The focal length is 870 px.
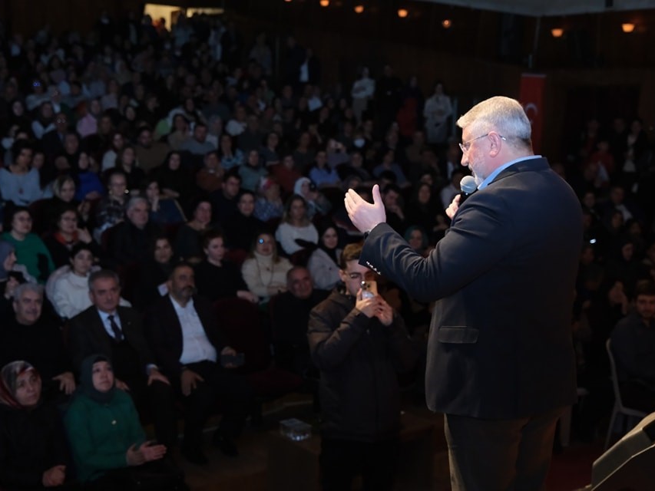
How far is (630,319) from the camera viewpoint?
15.9 feet

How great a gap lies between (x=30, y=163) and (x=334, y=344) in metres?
4.08

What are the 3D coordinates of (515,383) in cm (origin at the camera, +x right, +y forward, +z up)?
(37, 171, -27)

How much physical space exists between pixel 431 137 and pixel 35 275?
7223mm

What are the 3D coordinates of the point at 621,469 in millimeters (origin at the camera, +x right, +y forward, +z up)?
(626, 1846, -476)

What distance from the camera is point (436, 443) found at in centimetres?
473

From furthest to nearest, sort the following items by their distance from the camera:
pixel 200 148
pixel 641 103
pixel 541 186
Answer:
pixel 641 103
pixel 200 148
pixel 541 186

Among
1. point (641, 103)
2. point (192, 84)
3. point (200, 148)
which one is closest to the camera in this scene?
point (200, 148)

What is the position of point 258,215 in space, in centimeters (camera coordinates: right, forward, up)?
(-55, 690, 24)

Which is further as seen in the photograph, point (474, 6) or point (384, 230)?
point (474, 6)

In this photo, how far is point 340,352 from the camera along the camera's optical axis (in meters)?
3.33

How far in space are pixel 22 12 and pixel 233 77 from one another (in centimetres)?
334

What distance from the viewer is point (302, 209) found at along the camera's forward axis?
647 cm

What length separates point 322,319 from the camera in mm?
3505

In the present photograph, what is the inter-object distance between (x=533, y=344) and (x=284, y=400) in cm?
365

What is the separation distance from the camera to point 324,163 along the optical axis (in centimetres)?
861

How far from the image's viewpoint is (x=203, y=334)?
464cm

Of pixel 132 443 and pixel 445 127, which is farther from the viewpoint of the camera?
pixel 445 127

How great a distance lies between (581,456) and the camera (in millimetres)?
4826

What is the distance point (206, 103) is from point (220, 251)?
485 cm

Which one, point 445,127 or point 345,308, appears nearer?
point 345,308

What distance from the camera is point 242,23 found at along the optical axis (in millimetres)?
12494

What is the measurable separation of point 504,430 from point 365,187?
18.6 ft
